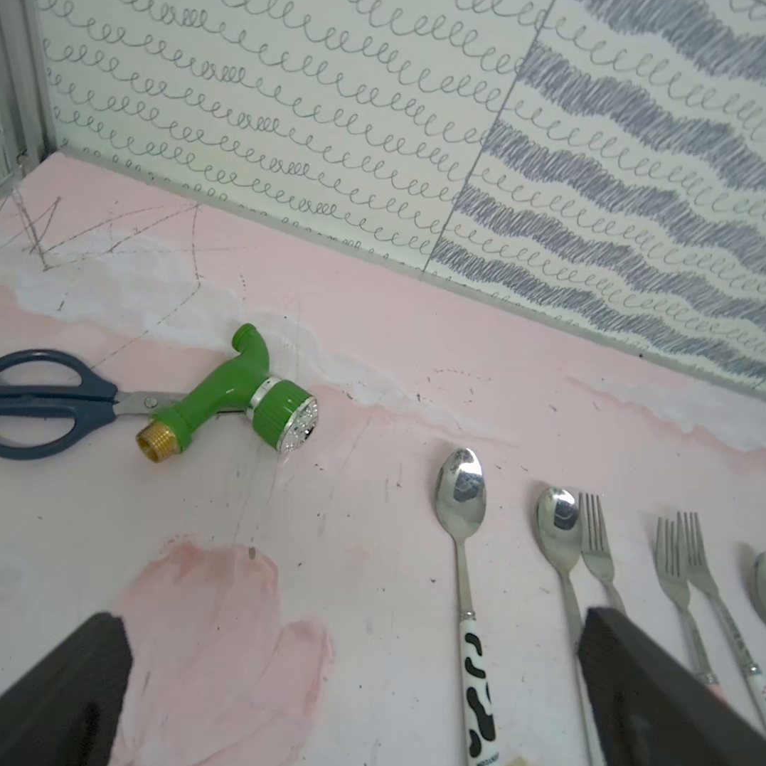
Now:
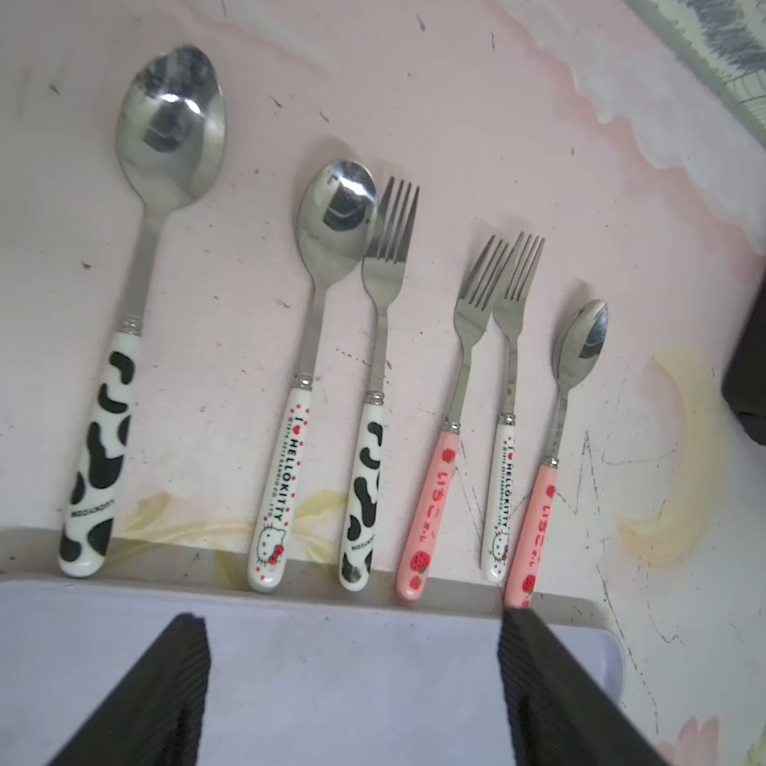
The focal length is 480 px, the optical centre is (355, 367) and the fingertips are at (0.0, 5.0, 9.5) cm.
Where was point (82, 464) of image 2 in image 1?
[471, 723]
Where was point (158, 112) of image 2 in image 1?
[458, 479]
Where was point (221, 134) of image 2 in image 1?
[484, 488]
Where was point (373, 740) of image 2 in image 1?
out of view
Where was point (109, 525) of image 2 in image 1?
out of view
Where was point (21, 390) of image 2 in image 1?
[419, 670]
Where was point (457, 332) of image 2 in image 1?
[669, 596]
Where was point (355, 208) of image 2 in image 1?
[571, 512]
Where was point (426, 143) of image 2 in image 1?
[587, 469]
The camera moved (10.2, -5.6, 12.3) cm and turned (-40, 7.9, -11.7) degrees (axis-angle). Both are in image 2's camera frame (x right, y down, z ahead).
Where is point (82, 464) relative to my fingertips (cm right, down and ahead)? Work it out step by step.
Same point in image 1: (471, 723)
Lens distortion: small
Corrected for the turn = (471, 723) rotated by (40, -7.9, 11.7) degrees = (357, 344)
Disparity in x = 357 - 82 = 275 px
Pixels from centre = 357 - 355 = 2 px
Depth = (focal length * move right - pixels from centre * move ahead) / disparity = (480 * 10.2 - 2 * 12.3) / 275 = (4896 - 24.6) / 275 = 4871.4 / 275 = 17.7 cm
Right of the camera ≈ -10.1 cm
Down from the camera ≈ 3.4 cm
Offset = (right, down, depth) - fingertips = (-10.1, 3.4, 17.7) - (0.0, 5.0, 9.5) = (-10.1, -1.6, 8.2) cm
Between the fingers? no
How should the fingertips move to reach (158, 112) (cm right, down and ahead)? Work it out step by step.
Same point in image 1: (458, 479)
Lens distortion: small
Corrected for the turn = (458, 479) rotated by (40, -7.9, 11.7) degrees = (404, 141)
Disparity in x = 404 - 158 = 246 px
Pixels from centre = 404 - 355 = 49 px
Depth = (focal length * move right - pixels from centre * move ahead) / disparity = (480 * 10.2 - 49 * 12.3) / 246 = (4896 - 602.7) / 246 = 4293.3 / 246 = 17.5 cm
Right of the camera ≈ -7.2 cm
Down from the camera ≈ -8.7 cm
Offset = (right, down, depth) - fingertips = (-7.2, -8.7, 17.5) - (0.0, 5.0, 9.5) = (-7.2, -13.7, 8.0) cm
Between the fingers? no
